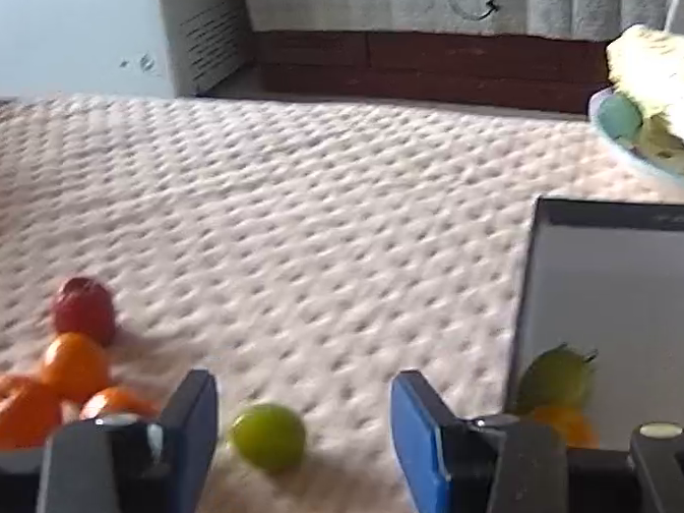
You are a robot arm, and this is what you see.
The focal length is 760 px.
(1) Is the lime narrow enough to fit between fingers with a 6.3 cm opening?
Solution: Yes.
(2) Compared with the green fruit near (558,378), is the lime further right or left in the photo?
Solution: left
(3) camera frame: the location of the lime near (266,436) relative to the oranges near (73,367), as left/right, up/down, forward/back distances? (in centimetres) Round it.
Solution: right 9, down 1 and back 4
